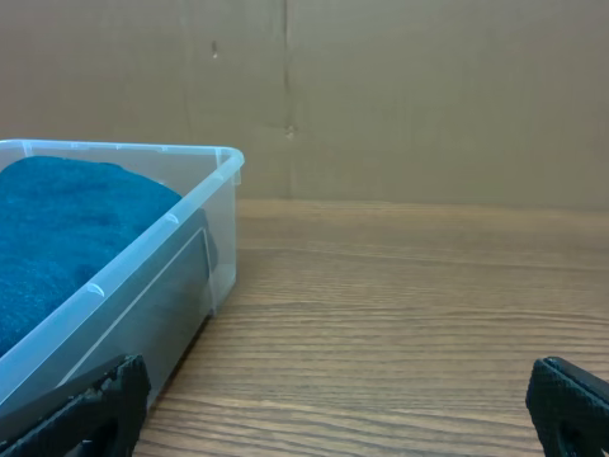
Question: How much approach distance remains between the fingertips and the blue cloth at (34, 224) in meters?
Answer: 0.201 m

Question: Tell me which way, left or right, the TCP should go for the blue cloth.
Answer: left

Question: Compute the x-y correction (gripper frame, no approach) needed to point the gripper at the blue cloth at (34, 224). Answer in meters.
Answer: 0.225 m to the left, then 0.052 m down

